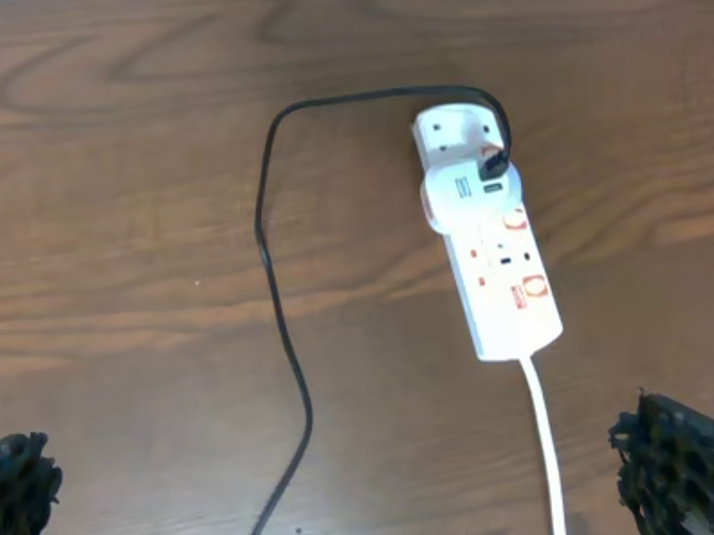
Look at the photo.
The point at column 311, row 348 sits 453 mm from the camera.
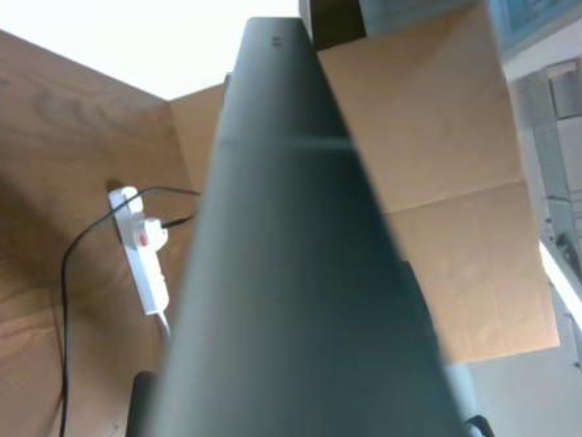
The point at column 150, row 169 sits 843 mm from the camera.
